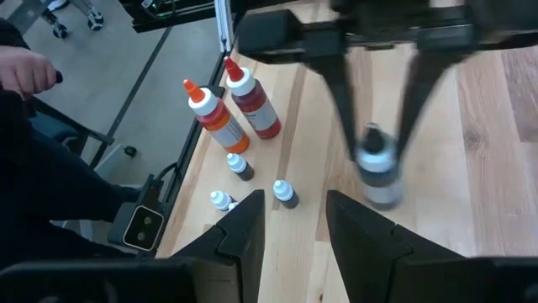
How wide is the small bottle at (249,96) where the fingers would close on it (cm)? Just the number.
3.3
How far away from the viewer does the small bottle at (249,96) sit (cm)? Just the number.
28.7
